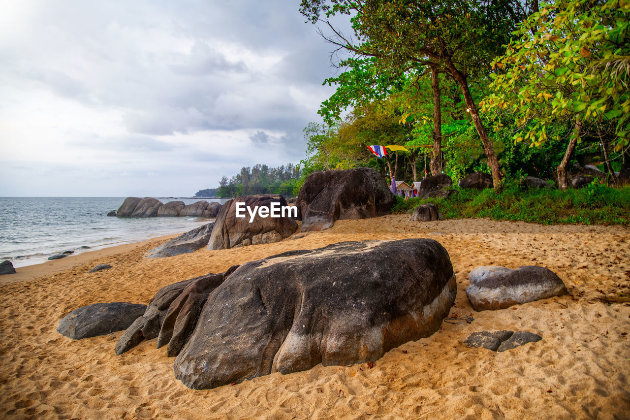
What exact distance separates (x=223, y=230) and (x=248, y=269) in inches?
346

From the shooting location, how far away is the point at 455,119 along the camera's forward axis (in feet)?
66.2

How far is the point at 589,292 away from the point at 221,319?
542 centimetres

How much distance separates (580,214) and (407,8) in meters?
8.68

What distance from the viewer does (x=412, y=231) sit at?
35.0 ft

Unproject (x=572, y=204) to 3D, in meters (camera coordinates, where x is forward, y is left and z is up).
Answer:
(10.27, -8.69, 0.18)

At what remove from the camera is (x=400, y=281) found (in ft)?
13.4

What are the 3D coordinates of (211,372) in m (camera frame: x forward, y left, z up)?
(3.57, 1.22, -1.91)

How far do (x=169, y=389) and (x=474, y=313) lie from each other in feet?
14.0

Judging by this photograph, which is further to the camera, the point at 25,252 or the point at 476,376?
the point at 25,252

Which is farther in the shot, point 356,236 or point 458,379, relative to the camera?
point 356,236

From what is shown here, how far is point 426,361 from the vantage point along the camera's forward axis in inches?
139

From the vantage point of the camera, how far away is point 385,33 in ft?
34.3

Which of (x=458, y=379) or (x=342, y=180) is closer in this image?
(x=458, y=379)

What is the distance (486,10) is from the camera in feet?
34.7

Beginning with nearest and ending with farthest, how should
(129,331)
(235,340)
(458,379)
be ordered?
(458,379) < (235,340) < (129,331)

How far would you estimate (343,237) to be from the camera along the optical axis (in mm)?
10883

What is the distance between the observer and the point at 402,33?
1031 centimetres

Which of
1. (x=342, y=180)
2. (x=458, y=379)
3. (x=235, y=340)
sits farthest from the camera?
(x=342, y=180)

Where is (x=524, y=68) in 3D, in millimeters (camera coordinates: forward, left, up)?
(4617, -3187, 2152)

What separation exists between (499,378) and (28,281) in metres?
13.1

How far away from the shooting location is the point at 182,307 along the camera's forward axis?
470 cm

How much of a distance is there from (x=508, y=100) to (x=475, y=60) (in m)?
7.31
